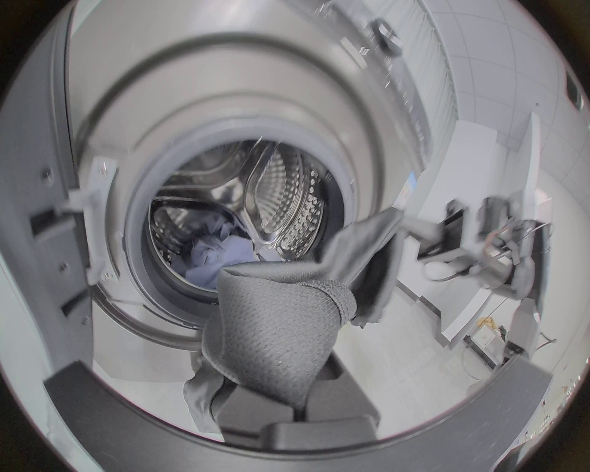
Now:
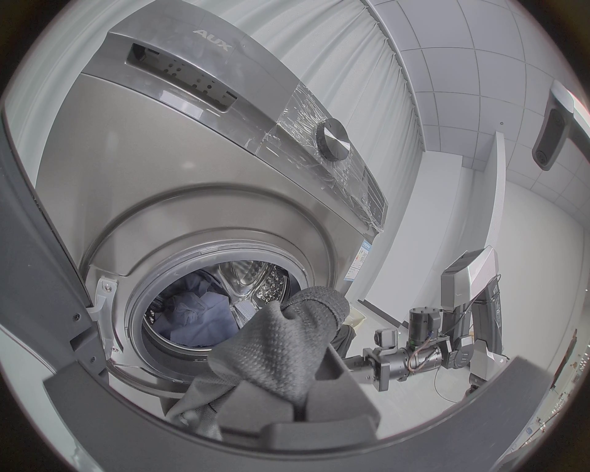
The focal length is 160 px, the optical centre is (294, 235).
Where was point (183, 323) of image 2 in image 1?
[201, 263]
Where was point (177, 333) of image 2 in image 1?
[194, 272]
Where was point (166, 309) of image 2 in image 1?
[184, 253]
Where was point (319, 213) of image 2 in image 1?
[373, 110]
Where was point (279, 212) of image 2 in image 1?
[330, 96]
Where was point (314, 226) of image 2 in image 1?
[366, 128]
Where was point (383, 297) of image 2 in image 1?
[405, 267]
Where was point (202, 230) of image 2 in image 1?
[237, 94]
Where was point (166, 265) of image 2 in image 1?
[183, 132]
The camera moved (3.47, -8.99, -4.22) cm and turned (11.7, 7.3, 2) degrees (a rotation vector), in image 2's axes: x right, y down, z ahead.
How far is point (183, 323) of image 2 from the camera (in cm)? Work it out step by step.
Match in image 1: (201, 263)
Lens distortion: too large to triangulate
Estimated depth ≈ 32.5 cm
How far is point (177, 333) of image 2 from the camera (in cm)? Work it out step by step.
Match in image 1: (194, 272)
Lens distortion: too large to triangulate
Estimated depth ≈ 28.6 cm
